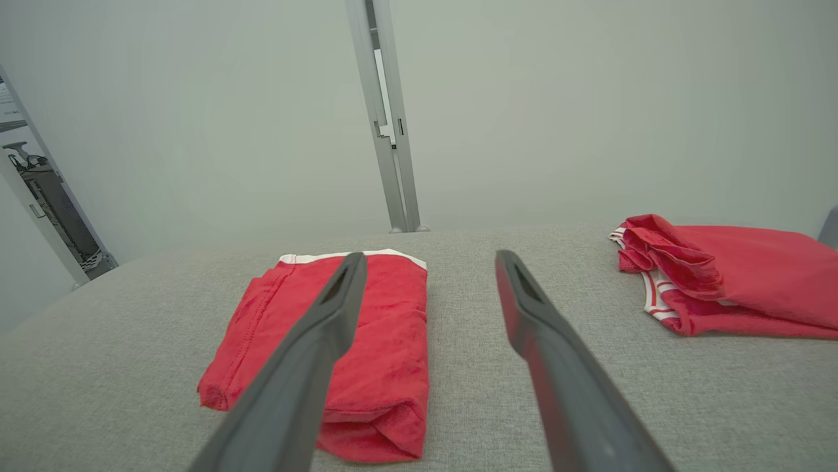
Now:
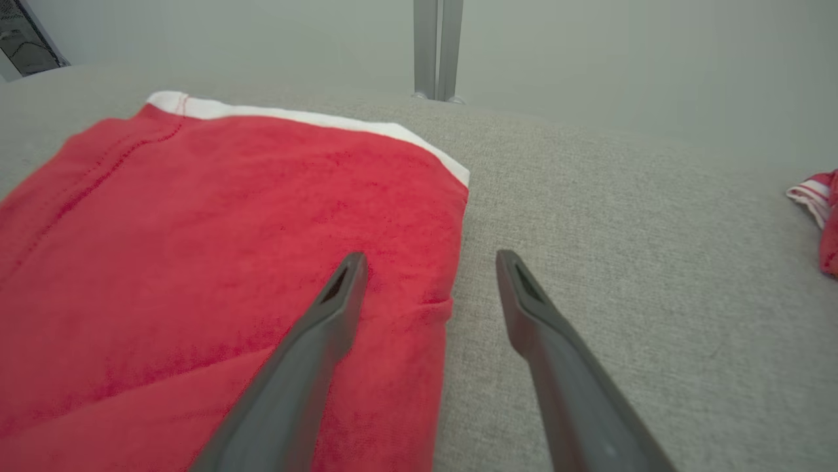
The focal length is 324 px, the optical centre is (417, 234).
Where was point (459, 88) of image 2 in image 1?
[423, 220]
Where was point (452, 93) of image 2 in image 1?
[418, 224]
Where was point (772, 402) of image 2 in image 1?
[581, 328]
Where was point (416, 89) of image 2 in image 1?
[393, 226]
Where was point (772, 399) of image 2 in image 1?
[582, 327]
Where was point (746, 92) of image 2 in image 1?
[610, 181]
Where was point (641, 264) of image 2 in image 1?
hidden
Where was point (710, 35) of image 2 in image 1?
[569, 155]
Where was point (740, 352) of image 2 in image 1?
[567, 312]
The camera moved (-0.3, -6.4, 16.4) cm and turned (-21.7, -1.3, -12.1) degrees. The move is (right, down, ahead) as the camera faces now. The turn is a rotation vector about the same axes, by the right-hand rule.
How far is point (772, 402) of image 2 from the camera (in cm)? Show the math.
Match in image 1: (581, 328)
Lens distortion: too large to triangulate
Estimated depth ≈ 11.7 cm
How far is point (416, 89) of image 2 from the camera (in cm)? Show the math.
Match in image 1: (393, 226)
Lens distortion: small
Without the rotation = (393, 226) rotated by (21.7, 1.3, 12.1) degrees = (415, 92)
Shift in y = 92 - 89 = 3 px, too small to triangulate
Estimated depth ≈ 59.6 cm
